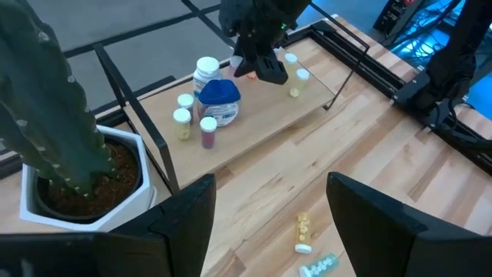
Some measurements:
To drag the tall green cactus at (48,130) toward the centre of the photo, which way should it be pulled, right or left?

right

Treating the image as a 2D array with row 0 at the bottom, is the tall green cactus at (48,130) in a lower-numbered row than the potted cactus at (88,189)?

no

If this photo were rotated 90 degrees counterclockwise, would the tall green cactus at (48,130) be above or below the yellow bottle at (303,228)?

below

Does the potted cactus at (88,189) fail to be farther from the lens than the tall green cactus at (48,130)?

no

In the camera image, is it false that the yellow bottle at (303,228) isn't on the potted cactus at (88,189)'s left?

no

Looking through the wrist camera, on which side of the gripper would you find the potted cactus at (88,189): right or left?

left

